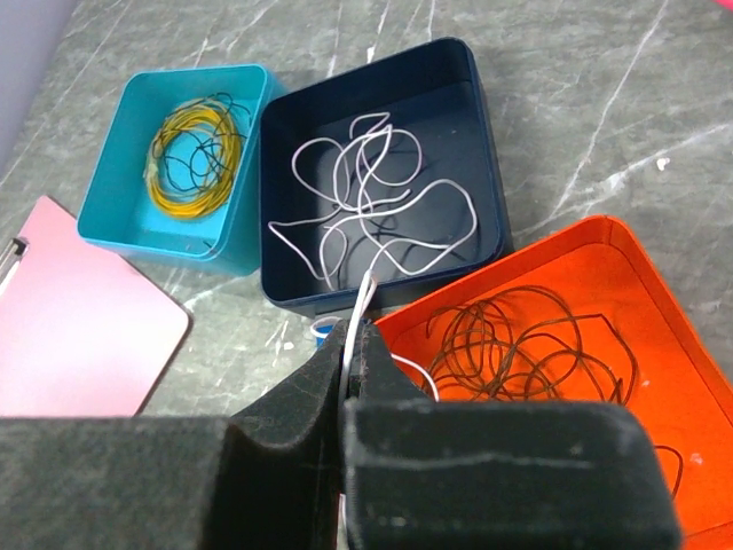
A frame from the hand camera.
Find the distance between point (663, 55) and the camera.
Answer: The distance from the camera to point (663, 55) is 14.1 inches.
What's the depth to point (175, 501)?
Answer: The image puts point (175, 501) at a depth of 1.2 inches.
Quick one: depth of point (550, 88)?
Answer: Point (550, 88) appears at a camera distance of 15.3 inches.
